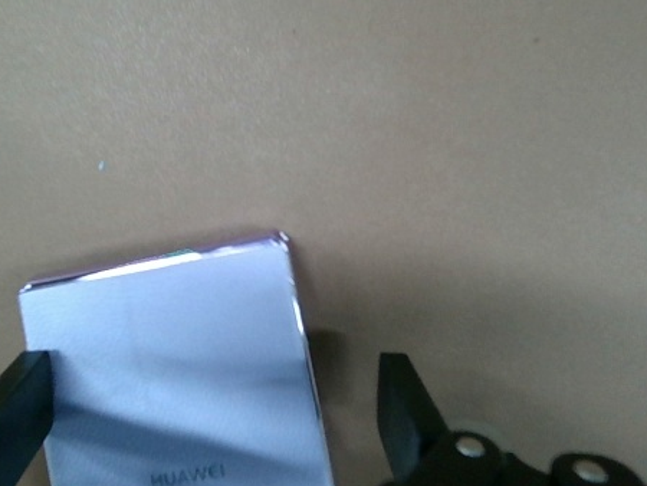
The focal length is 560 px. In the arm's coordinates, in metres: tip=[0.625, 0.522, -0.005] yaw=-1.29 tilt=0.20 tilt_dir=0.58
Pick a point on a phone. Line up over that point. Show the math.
Phone: at (176, 370)
Where the gripper would land: (221, 365)
Error right in the image ≈ -0.009 m
Error up in the image ≈ 0.004 m
Image right, in the arm's axes = (cos(yaw), sin(yaw)) = (cos(-1.29), sin(-1.29)) = (0.277, -0.961)
Image up, in the arm's axes = (-sin(yaw), cos(yaw)) = (0.961, 0.277)
Move = error right × image right + error up × image up = -0.009 × (0.277, -0.961) + 0.004 × (0.961, 0.277) = (0.001, 0.010) m
Goal = tip + move = (0.625, 0.522) + (0.001, 0.010) = (0.626, 0.532) m
Distance to move = √(0.001² + 0.010²) = 0.010 m
Already lined up (within 0.02 m)? 0.010 < 0.02, so yes
